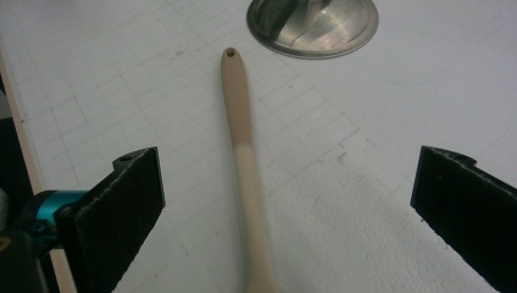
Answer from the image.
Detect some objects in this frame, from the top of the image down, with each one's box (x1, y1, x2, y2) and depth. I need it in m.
- metal pot lid: [248, 0, 378, 59], 0.284 m
- beige spatula: [221, 48, 279, 293], 0.172 m

